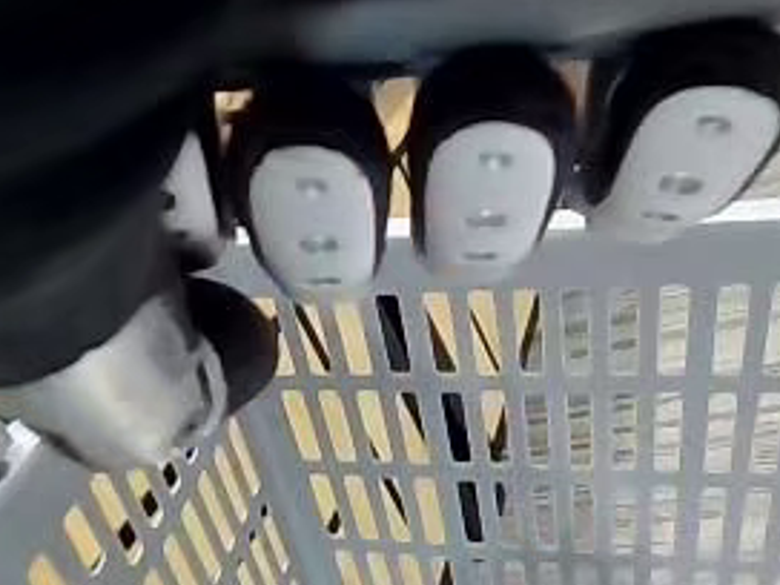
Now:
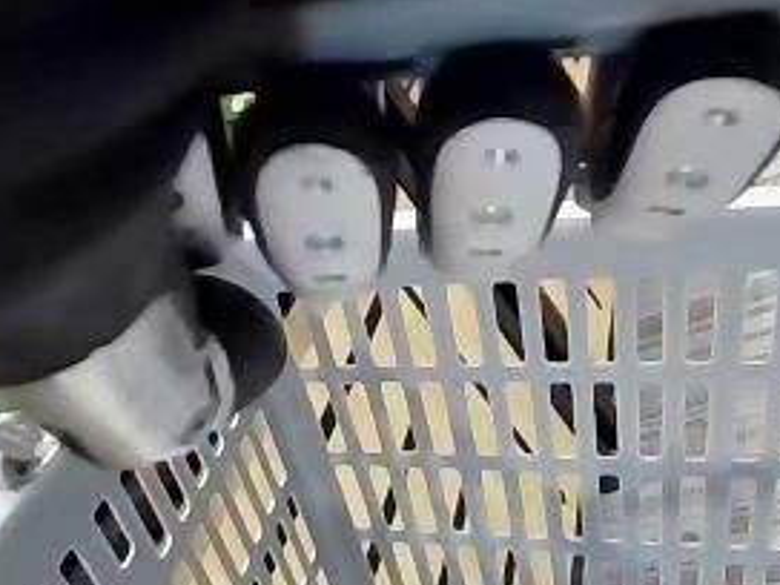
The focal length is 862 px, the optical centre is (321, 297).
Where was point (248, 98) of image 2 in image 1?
on the gripper
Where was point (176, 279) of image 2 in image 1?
on the gripper
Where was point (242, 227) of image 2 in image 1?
on the gripper
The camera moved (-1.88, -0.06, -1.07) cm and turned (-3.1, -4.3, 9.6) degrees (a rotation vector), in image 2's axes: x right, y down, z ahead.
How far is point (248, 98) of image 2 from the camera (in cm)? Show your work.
Same point in image 1: it moves with the camera, so can't triangulate
Depth by eye ~ 8.7 cm
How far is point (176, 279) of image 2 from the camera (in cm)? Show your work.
Same point in image 1: it moves with the camera, so can't triangulate
Depth by eye ~ 8.7 cm
